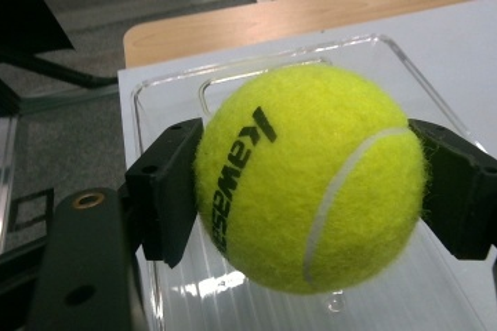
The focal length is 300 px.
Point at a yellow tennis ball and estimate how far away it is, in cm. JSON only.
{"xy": [303, 179], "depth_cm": 7.1}
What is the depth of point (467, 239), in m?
0.082
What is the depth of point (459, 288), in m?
0.177
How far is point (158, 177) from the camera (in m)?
0.074
